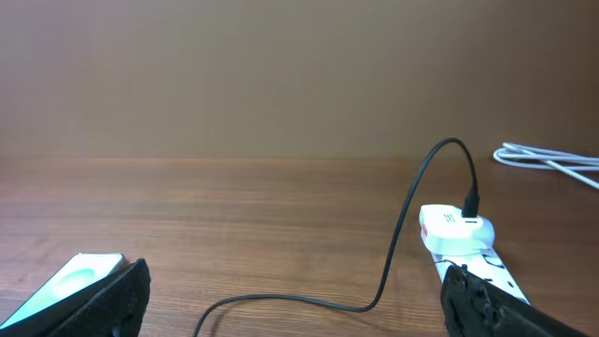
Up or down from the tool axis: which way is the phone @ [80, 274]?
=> Down.
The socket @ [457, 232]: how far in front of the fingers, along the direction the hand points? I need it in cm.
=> About 19.1 cm.
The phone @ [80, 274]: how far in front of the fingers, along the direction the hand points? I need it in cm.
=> About 19.2 cm.
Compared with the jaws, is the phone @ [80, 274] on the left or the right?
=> Left.
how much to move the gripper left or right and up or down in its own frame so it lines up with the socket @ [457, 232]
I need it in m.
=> 0.168 m right and 0.124 m down.
